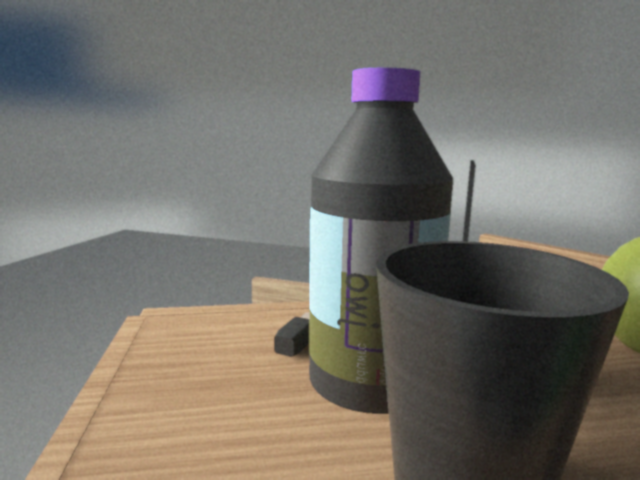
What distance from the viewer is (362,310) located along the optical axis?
0.194 metres

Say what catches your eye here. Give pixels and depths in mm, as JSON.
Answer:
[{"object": "plug", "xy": [293, 336], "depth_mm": 252}]

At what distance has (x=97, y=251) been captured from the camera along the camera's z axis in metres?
4.950

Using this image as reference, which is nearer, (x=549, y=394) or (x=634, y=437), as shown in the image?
(x=549, y=394)

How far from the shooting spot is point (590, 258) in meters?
0.474

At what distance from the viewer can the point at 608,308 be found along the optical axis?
11.1 cm

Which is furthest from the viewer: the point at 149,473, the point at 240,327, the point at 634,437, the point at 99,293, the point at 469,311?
the point at 99,293

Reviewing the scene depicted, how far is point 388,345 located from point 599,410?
0.140 meters

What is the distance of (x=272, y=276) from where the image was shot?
4226mm

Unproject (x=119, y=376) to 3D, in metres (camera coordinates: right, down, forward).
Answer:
(-0.105, 0.071, 0.232)

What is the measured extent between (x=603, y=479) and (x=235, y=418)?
0.149 m

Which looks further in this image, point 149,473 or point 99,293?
point 99,293

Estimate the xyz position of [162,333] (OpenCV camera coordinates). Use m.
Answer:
(-0.099, 0.059, 0.281)

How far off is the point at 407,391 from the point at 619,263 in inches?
7.48

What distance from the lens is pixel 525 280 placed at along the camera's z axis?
0.165 metres

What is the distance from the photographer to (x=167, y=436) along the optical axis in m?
0.188

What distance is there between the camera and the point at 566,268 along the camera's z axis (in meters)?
0.153

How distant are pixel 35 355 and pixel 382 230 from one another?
3175 mm
